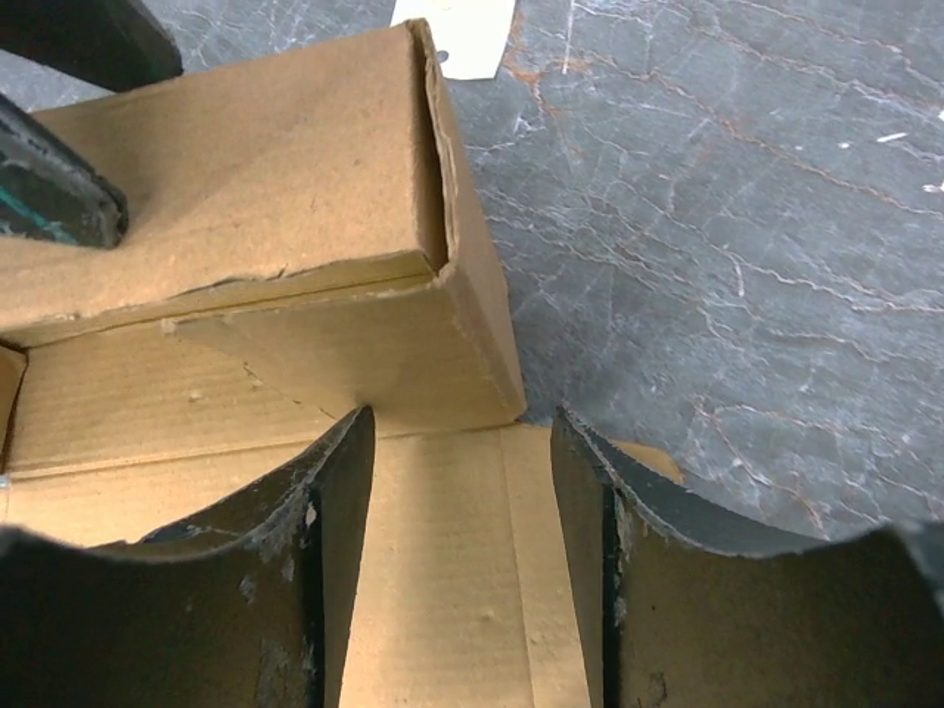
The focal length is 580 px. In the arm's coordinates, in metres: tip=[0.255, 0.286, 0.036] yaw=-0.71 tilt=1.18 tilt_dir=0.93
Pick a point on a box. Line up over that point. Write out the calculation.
Box: at (303, 273)
Spot straight below the gripper: (463, 428)
Offset right in the image ≈ -0.011 m
Offset up in the image ≈ 0.011 m
Image right, in the arm's axes = (cos(yaw), sin(yaw)) = (cos(-0.71), sin(-0.71)) = (0.758, -0.652)
Image up, in the arm's axes = (-sin(yaw), cos(yaw)) = (0.652, 0.758)
Move = offset right × image right + offset up × image up = -0.011 × (0.758, -0.652) + 0.011 × (0.652, 0.758) = (-0.001, 0.016) m
Goal = tip + move = (0.255, 0.286) + (-0.001, 0.016) = (0.254, 0.302) m
Length of the move = √((-0.001)² + 0.016²) = 0.016 m
Lined up already (within 0.02 m)? 0.016 < 0.02, so yes
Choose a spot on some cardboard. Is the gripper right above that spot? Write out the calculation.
Cardboard: at (463, 611)
Spot straight below the gripper: (463, 428)
Offset right in the image ≈ -0.004 m
Offset up in the image ≈ -0.048 m
Image right, in the arm's axes = (cos(yaw), sin(yaw)) = (cos(-0.71), sin(-0.71)) = (0.758, -0.652)
Image up, in the arm's axes = (-sin(yaw), cos(yaw)) = (0.652, 0.758)
Move = offset right × image right + offset up × image up = -0.004 × (0.758, -0.652) + (-0.048) × (0.652, 0.758) = (-0.034, -0.034) m
Goal = tip + move = (0.255, 0.286) + (-0.034, -0.034) = (0.221, 0.252) m
Length of the move = √((-0.034)² + (-0.034)²) = 0.048 m
Lined up (within 0.02 m)? 0.048 ≥ 0.02, so no
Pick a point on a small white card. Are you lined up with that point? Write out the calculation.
Small white card: at (469, 28)
Spot straight below the gripper: (463, 428)
Offset right in the image ≈ 0.002 m
Offset up in the image ≈ 0.147 m
Image right, in the arm's axes = (cos(yaw), sin(yaw)) = (cos(-0.71), sin(-0.71)) = (0.758, -0.652)
Image up, in the arm's axes = (-sin(yaw), cos(yaw)) = (0.652, 0.758)
Move = offset right × image right + offset up × image up = 0.002 × (0.758, -0.652) + 0.147 × (0.652, 0.758) = (0.097, 0.110) m
Goal = tip + move = (0.255, 0.286) + (0.097, 0.110) = (0.352, 0.396) m
Length of the move = √(0.097² + 0.110²) = 0.147 m
Lined up (within 0.02 m)? 0.147 ≥ 0.02, so no
